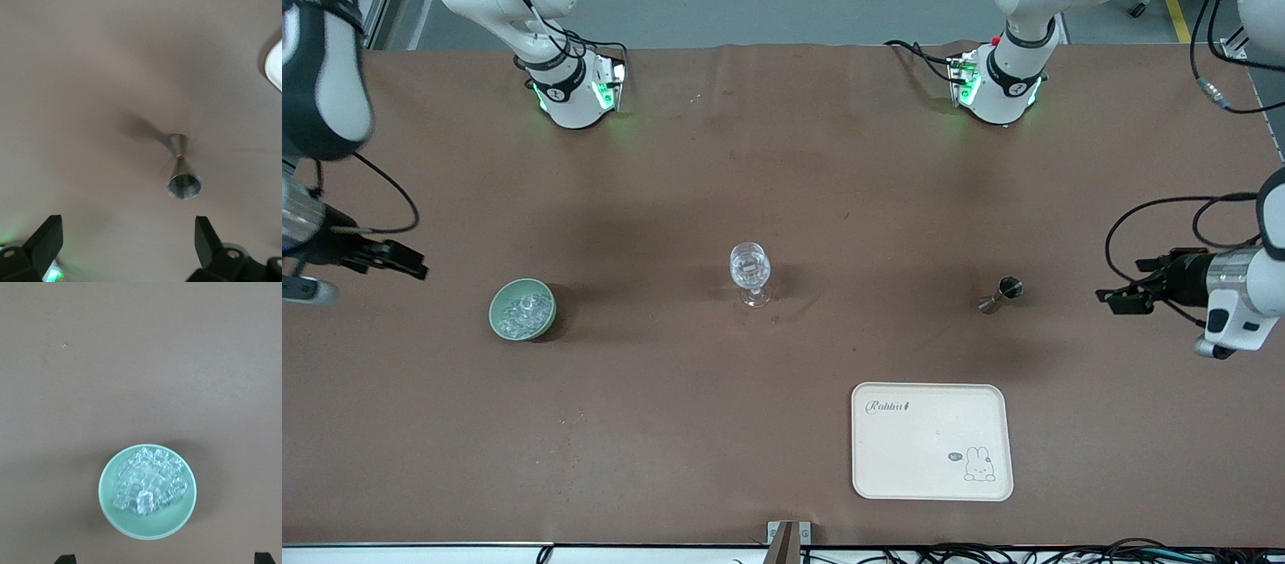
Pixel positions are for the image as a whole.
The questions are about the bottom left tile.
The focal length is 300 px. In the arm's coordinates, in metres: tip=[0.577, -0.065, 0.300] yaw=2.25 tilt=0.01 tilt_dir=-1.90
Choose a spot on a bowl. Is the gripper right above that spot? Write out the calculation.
Bowl: pixel (148, 491)
Spot straight below the gripper: (176, 471)
Error right in the image ~ -0.042 m
Error up in the image ~ -0.030 m
Image right, in the arm's axes = (cos(yaw), sin(yaw)) = (cos(2.25), sin(2.25)) = (-0.628, 0.778)
Image up, in the arm's axes = (-sin(yaw), cos(yaw)) = (-0.778, -0.628)
Move = error right * image right + error up * image up = -0.042 * (-0.628, 0.778) + (-0.030) * (-0.778, -0.628) = (0.050, -0.014) m
Target = tip + move = (0.577, -0.065) + (0.050, -0.014) = (0.627, -0.079) m
Distance to move = sqrt(0.050**2 + (-0.014)**2) = 0.052 m
Lined up (within 0.02 m)? 0.052 >= 0.02, so no
